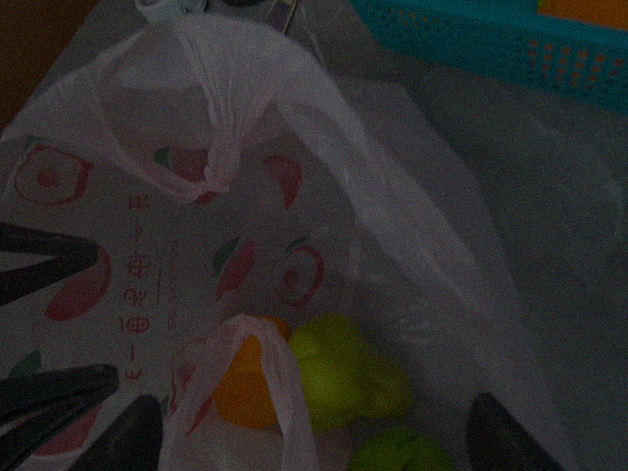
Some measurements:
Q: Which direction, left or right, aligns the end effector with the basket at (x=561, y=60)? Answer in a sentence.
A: To reach the basket at (x=561, y=60), the hand has to go right.
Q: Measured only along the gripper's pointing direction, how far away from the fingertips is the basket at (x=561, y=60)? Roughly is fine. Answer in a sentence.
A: The gripper's remaining advance to be level with the basket at (x=561, y=60) is 233 millimeters.
